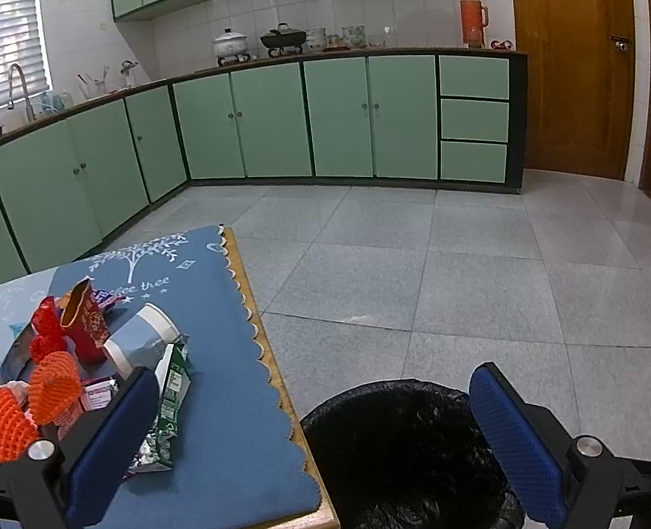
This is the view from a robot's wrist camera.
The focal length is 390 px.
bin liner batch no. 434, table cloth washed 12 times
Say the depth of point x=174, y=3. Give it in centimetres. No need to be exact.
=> about 214 cm
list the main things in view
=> table with blue cloth, wrappers, paper cup, black-lined bin, green cabinets, pots, faucet, wooden door, gripper jaws
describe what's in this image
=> A two-jawed gripper is over a kitchen scene with a blue-covered table holding a pile of wrappers and a cup, a black-lined bin beside it, and green cabinets along the back.
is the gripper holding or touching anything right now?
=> The jaws are open with nothing held between them, though the left one is right by the pile on the table and I can't tell if it's touching anything.
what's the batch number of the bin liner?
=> The bin liner is batch no. 434.
